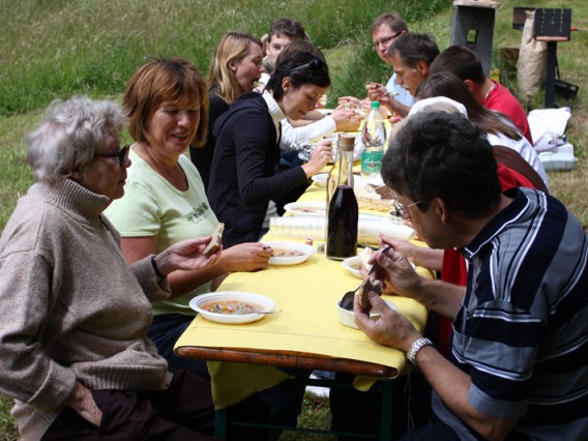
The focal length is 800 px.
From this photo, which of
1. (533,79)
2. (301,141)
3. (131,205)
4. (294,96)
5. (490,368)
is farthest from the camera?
(533,79)

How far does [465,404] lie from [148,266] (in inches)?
50.2

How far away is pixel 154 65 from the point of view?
3201 mm

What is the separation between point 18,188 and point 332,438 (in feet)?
16.0

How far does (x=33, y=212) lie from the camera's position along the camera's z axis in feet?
7.27

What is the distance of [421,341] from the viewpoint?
7.14ft

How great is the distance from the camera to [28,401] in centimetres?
213

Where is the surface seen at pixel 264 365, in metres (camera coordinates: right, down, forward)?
(-0.09, 0.42, 2.35)

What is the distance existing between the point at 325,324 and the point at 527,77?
8263 millimetres

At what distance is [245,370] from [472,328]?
0.78 metres

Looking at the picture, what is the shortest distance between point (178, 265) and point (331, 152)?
1457mm

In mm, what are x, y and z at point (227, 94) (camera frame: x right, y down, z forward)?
(-431, -812, 5197)

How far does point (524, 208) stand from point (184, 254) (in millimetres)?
1273

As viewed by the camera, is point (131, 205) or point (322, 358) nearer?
point (322, 358)

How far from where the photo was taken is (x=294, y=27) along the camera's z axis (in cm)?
679

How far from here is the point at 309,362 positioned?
217cm

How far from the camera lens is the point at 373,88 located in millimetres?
5856

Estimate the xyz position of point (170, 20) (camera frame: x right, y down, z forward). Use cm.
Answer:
(-205, -332, 1335)

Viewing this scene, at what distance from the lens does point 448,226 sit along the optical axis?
2036mm

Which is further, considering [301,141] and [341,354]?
[301,141]

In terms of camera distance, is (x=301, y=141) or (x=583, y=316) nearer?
(x=583, y=316)

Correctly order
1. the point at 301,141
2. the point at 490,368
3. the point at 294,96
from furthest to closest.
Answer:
the point at 301,141
the point at 294,96
the point at 490,368

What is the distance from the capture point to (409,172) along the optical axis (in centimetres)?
201
